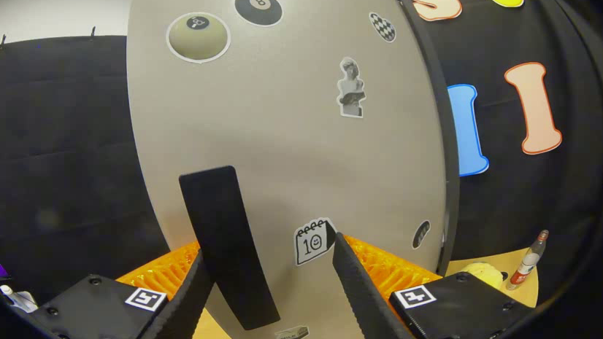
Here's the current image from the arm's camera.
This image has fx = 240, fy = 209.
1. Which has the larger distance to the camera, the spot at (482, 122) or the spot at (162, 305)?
The spot at (482, 122).
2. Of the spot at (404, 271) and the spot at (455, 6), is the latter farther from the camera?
Yep.
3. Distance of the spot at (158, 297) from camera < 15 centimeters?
Yep.
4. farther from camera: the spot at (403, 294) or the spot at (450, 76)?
The spot at (450, 76).
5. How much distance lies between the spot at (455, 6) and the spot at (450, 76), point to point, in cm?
29.6 centimeters.
